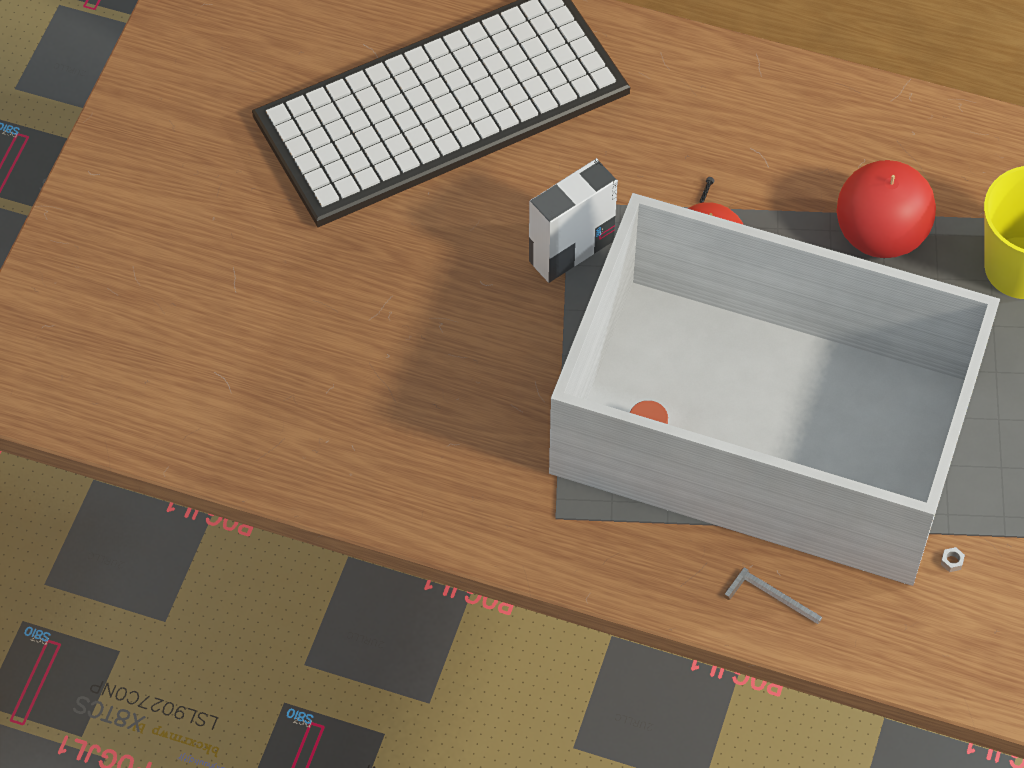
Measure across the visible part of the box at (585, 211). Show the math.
Physical span ≈ 8.7 cm
Edge pixels: (529, 248), (616, 191)
Span in the image = √((616 − 529)² + (248 − 191)²) = 104 px
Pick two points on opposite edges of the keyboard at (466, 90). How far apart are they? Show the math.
Physical span ≈ 30.0 cm
Edge pixels: (284, 169), (594, 36)
Span in the image = √((594 − 284)² + (169 − 36)²) = 337 px
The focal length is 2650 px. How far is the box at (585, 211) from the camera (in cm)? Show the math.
Depth = focal length × physical span ÷ span in the image = 2650 × 8.7 ÷ 104 = 221.7 cm
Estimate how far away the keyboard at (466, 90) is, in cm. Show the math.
Depth = focal length × physical span ÷ span in the image = 2650 × 30.0 ÷ 337 = 235.9 cm
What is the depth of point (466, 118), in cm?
227.8
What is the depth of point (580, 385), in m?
2.09
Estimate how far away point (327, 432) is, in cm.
214.1
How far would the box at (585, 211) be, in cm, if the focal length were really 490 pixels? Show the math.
Depth = focal length × physical span ÷ span in the image = 490 × 8.7 ÷ 104 = 41.0 cm
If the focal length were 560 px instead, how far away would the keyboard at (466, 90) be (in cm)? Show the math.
Depth = focal length × physical span ÷ span in the image = 560 × 30.0 ÷ 337 = 49.9 cm
